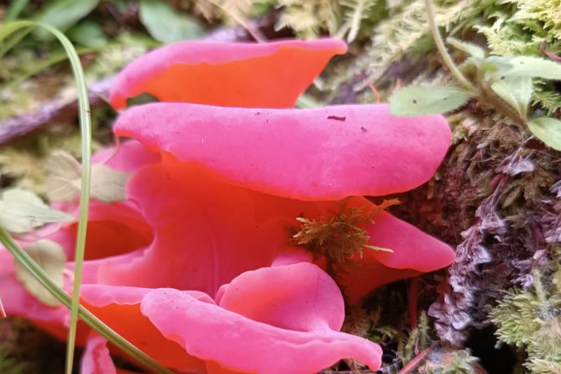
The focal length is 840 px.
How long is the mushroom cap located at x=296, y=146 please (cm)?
5.9 centimetres
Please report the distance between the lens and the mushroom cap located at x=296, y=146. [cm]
14.9 centimetres
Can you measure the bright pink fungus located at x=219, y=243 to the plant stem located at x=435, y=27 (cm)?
6.0 centimetres
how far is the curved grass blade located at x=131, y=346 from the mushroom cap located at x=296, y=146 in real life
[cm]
4.9 centimetres
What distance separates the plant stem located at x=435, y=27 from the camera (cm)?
14.8 centimetres
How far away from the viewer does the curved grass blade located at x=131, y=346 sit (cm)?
16.1 centimetres
